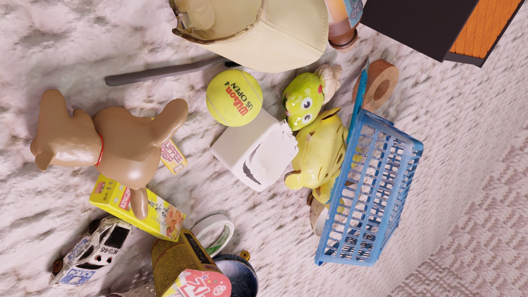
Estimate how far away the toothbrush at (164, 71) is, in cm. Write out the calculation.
Edge pixels: (105, 80), (232, 61)
Physical span parallel to the image plane ≈ 13.6 cm
Apparent span = √((232 − 105)² + (80 − 61)²) = 128 px
Focal length ≈ 380 px
Distance = focal length × physical span ÷ apparent span = 380 × 13.6 ÷ 128 = 40.4 cm
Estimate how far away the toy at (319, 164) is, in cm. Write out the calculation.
Edge pixels: (339, 107), (314, 197)
Physical span parallel to the image plane ≈ 16.3 cm
Apparent span = √((339 − 314)² + (197 − 107)²) = 93 px
Distance = focal length × physical span ÷ apparent span = 380 × 16.3 ÷ 93 = 66.6 cm
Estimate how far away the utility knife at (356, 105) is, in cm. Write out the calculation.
Edge pixels: (367, 56), (351, 135)
Physical span parallel to the image plane ≈ 13.3 cm
Apparent span = √((367 − 351)² + (135 − 56)²) = 81 px
Distance = focal length × physical span ÷ apparent span = 380 × 13.3 ÷ 81 = 62.4 cm
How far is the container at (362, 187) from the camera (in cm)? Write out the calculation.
Edge pixels: (392, 122), (345, 264)
Physical span parallel to the image plane ≈ 28.2 cm
Apparent span = √((392 − 345)² + (264 − 122)²) = 150 px
Distance = focal length × physical span ÷ apparent span = 380 × 28.2 ÷ 150 = 71.4 cm
